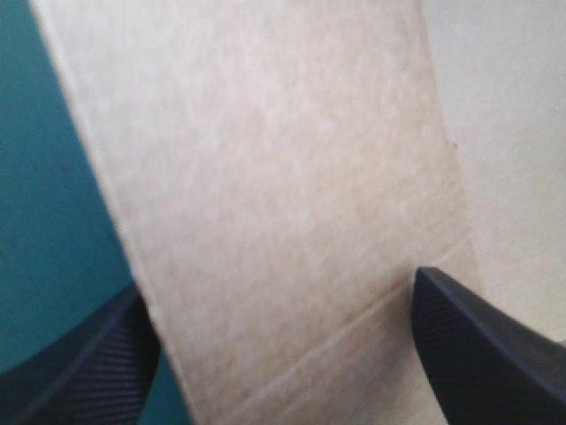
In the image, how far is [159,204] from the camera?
0.293 ft

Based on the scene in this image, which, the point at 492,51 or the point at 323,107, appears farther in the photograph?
the point at 492,51

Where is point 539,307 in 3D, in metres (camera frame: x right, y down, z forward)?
(0.120, 0.054, 0.204)

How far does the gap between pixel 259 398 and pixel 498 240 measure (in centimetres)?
14.3

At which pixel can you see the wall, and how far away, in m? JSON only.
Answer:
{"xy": [266, 177], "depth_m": 0.102}

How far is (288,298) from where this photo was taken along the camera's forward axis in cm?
10.5

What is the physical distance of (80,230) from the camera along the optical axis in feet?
0.64

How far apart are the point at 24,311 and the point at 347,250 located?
16.4cm

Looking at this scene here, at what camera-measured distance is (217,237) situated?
9.6 centimetres

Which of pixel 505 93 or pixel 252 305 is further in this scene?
pixel 505 93

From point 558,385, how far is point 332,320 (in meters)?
0.05

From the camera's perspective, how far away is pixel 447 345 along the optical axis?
98 mm

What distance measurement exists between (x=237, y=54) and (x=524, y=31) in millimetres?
145

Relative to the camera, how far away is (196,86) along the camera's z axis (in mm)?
94

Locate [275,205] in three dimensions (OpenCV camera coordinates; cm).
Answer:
(-0.1, 0.4, 10.3)

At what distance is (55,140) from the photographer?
18.9 centimetres

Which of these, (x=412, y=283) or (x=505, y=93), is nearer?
(x=412, y=283)

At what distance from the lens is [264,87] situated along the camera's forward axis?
10.3 centimetres
